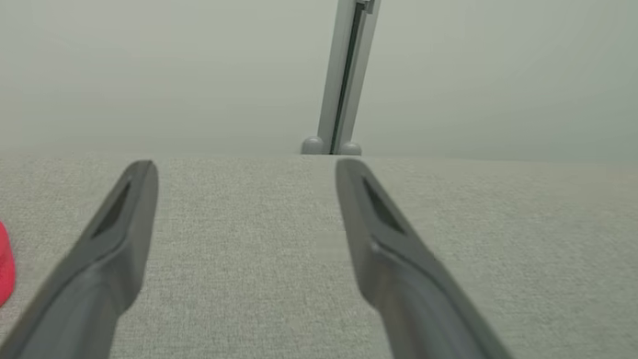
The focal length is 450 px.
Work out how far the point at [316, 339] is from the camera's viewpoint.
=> Approx. 274mm
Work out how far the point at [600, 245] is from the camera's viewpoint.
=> Approx. 408mm
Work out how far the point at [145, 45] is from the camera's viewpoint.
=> Approx. 687mm
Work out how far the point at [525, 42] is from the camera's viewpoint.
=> Approx. 800mm
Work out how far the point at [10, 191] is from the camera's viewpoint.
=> Approx. 362mm
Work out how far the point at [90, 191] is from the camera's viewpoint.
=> Approx. 374mm
